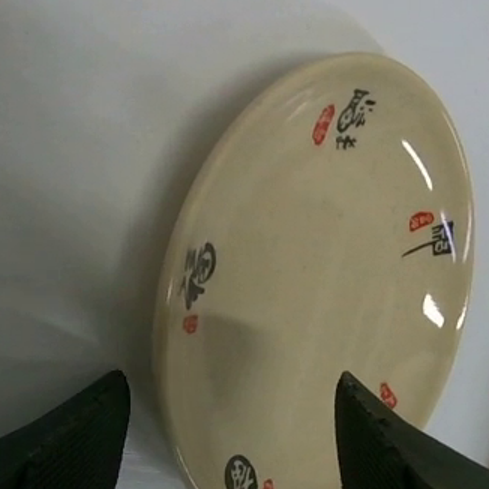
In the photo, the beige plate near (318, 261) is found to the right of the gripper.
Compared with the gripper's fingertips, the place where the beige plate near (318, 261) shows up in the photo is higher.
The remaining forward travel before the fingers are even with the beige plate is 5.1 cm.
